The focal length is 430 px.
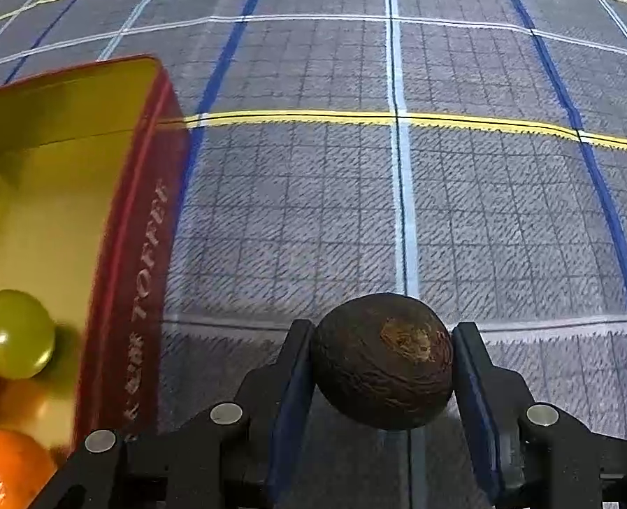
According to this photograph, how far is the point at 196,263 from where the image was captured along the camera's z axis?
17.6 centimetres

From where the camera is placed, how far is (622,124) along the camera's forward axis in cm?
19.9

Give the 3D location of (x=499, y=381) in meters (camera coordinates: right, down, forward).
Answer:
(0.039, 0.028, 0.084)

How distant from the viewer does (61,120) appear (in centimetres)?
20.5

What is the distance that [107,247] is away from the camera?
125 millimetres

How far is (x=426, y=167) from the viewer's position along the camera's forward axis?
0.191 m

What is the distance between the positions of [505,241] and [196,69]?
0.204 meters

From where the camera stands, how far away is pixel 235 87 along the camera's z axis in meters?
0.229

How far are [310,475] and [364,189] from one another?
12.0cm

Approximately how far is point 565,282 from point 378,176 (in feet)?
0.312

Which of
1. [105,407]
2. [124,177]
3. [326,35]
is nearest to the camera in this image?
[105,407]

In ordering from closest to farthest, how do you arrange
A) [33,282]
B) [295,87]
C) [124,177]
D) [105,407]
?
[105,407] < [124,177] < [33,282] < [295,87]

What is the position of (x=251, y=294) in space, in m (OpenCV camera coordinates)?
(-0.025, 0.016, 0.168)

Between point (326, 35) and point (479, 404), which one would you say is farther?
point (326, 35)

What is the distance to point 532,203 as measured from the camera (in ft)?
0.581

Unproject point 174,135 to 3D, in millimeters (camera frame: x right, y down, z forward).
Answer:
(-65, -52, 184)

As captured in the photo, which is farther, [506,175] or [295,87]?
[295,87]

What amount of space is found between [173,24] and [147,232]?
0.206 m

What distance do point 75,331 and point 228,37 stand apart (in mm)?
204

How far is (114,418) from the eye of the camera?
11.5 centimetres

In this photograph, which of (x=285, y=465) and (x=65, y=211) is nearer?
(x=285, y=465)

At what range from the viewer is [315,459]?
13.6cm

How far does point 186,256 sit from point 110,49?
19.9 centimetres
